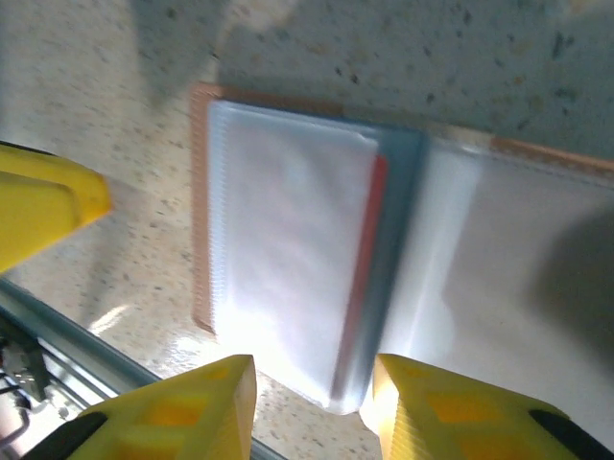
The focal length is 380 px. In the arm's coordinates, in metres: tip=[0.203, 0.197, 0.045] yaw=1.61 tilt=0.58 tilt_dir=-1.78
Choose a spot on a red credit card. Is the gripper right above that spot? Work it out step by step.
Red credit card: at (367, 259)
Going straight down, the gripper lands at: (361, 321)
Gap right in the image ~ 0.002 m
Gap up in the image ~ 0.022 m
Image right, in the arm's axes = (cos(yaw), sin(yaw)) = (cos(1.61), sin(1.61)) = (-0.039, 0.999)
Image up, in the arm's axes = (-sin(yaw), cos(yaw)) = (-0.999, -0.039)
Move = gap right * image right + gap up * image up = 0.002 * (-0.039, 0.999) + 0.022 * (-0.999, -0.039) = (-0.022, 0.001) m
Target = tip + move = (0.203, 0.197) + (-0.022, 0.001) = (0.181, 0.198) m
Distance to move = sqrt((-0.022)**2 + 0.001**2) = 0.022 m
Lined up (within 0.02 m)? 0.022 >= 0.02, so no
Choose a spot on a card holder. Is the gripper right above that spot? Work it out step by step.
Card holder: at (278, 230)
Going straight down, the gripper lands at: (361, 321)
Gap right in the image ~ -0.028 m
Gap up in the image ~ 0.026 m
Image right, in the arm's axes = (cos(yaw), sin(yaw)) = (cos(1.61), sin(1.61)) = (-0.039, 0.999)
Image up, in the arm's axes = (-sin(yaw), cos(yaw)) = (-0.999, -0.039)
Move = gap right * image right + gap up * image up = -0.028 * (-0.039, 0.999) + 0.026 * (-0.999, -0.039) = (-0.025, -0.029) m
Target = tip + move = (0.203, 0.197) + (-0.025, -0.029) = (0.178, 0.168) m
Distance to move = sqrt((-0.025)**2 + (-0.029)**2) = 0.038 m
Lined up (within 0.02 m)? 0.038 >= 0.02, so no
